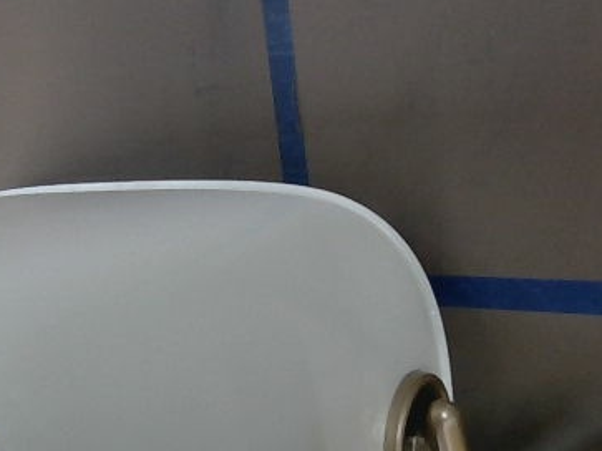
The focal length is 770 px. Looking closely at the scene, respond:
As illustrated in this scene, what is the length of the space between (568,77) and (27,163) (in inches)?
8.92

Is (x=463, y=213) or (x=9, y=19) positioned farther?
(x=9, y=19)

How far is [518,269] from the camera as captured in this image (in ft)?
0.730

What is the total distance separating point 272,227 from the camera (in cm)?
19.2

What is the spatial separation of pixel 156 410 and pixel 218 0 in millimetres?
163

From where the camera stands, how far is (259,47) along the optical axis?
0.844 ft

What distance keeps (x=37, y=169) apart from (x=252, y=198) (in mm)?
154

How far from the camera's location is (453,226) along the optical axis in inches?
9.11

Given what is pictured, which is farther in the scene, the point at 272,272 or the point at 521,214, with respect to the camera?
the point at 521,214

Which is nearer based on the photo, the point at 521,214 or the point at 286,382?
the point at 286,382

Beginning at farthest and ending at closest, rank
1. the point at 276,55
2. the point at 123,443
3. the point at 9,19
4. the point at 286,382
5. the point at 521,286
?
the point at 9,19 → the point at 276,55 → the point at 521,286 → the point at 286,382 → the point at 123,443

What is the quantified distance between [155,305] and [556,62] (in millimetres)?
126

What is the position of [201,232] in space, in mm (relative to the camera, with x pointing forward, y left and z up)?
(180, 23, -2)

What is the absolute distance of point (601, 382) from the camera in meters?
0.215

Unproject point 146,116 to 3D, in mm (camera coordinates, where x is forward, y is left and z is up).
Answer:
(290, 57, 40)

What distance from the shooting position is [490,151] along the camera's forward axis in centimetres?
22.1

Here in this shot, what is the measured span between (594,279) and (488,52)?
70 mm

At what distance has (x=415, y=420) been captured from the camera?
19.9cm

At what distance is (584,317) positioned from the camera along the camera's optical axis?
0.214 metres

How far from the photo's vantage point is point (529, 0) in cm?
20.7

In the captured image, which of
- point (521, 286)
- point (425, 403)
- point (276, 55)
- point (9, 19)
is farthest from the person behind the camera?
point (9, 19)

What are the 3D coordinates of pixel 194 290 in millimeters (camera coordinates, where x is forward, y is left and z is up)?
(162, 22, -14)
